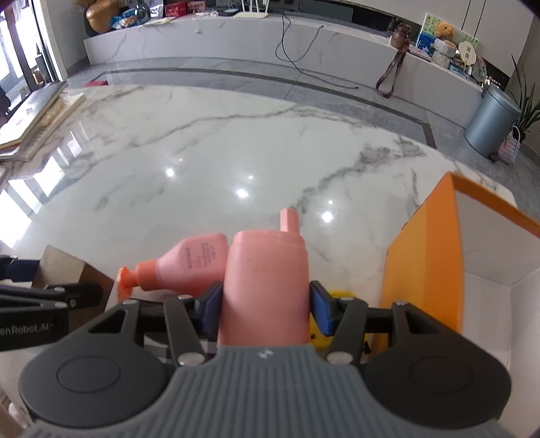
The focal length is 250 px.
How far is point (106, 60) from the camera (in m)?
1.58
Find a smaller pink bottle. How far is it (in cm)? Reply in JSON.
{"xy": [190, 267], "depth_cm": 18.6}
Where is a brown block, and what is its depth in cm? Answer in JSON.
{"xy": [59, 268], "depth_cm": 14.2}
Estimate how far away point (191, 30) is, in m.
1.27
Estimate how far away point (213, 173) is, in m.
0.29
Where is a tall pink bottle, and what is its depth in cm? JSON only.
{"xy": [265, 308], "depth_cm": 11.9}
